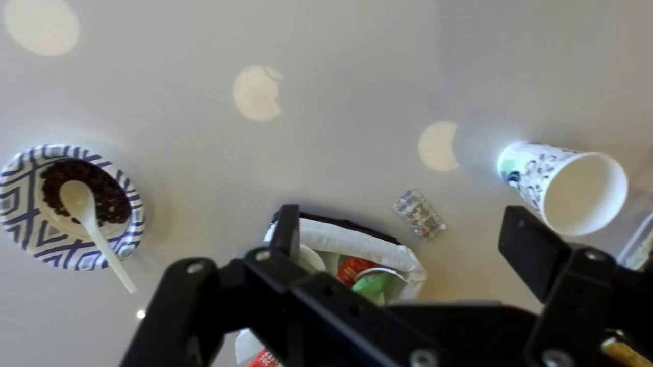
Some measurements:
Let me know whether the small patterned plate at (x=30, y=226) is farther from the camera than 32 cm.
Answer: Yes
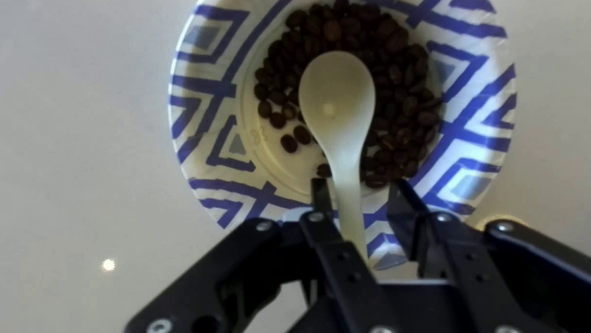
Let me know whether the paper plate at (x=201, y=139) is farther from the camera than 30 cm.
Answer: No
